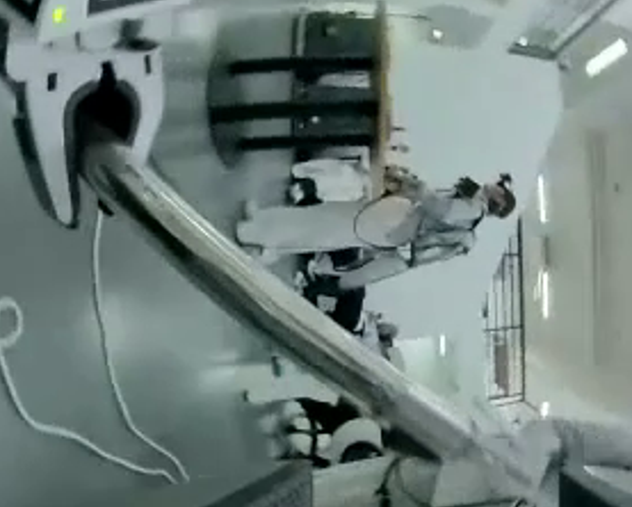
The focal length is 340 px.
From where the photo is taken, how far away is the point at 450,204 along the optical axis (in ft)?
5.389

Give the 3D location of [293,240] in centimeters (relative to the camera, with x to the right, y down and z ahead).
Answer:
(-11.8, -6.5, 183.0)

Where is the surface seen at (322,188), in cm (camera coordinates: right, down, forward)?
(5.6, -65.4, 354.0)

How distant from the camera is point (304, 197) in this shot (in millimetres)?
3383

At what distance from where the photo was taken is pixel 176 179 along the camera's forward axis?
1253 millimetres

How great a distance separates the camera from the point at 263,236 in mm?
1845

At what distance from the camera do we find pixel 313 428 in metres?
2.608

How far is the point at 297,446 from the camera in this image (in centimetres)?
260.7

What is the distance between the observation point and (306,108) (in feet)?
5.174

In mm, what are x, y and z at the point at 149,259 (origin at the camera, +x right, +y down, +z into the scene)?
(-490, 10, 1034)

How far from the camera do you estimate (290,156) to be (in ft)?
11.581

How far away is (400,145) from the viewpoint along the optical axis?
421.9 cm
